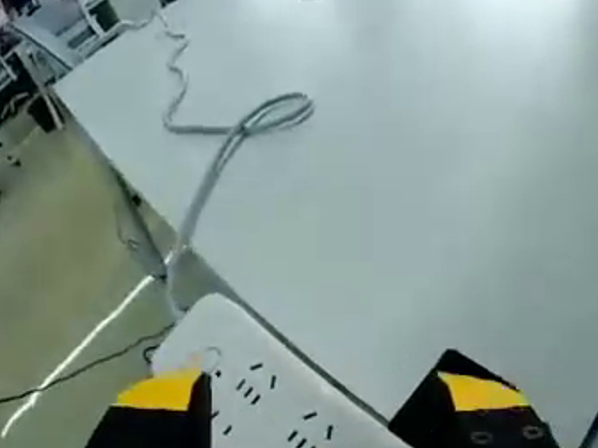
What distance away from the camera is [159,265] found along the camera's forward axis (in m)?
1.12

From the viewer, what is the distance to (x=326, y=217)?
0.26 meters

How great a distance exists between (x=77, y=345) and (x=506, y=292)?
4.849 ft

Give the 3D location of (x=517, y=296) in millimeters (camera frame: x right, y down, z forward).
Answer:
(124, 43, 186)

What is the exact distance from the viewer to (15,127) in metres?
3.37

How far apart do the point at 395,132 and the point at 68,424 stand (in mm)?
1399

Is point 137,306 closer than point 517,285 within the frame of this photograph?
No

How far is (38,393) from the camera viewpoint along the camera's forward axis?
1112mm

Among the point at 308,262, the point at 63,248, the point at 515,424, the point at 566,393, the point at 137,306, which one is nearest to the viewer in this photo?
the point at 515,424

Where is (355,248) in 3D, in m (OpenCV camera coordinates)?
(0.036, 0.016, 0.241)

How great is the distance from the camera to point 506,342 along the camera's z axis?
6.80 inches

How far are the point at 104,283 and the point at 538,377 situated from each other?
60.60 inches

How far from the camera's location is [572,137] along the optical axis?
238mm

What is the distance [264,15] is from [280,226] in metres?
0.50

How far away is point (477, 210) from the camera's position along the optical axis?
22.9 centimetres

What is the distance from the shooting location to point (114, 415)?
7.9 centimetres

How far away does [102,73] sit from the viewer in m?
0.69

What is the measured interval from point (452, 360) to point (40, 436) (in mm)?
1530

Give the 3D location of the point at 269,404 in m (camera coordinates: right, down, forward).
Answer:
(-0.016, 0.095, 0.181)

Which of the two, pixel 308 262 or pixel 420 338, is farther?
pixel 308 262

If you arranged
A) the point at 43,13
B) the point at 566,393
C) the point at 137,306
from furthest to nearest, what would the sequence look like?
1. the point at 43,13
2. the point at 137,306
3. the point at 566,393

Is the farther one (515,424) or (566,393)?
(566,393)

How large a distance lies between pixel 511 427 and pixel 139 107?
1.804 feet
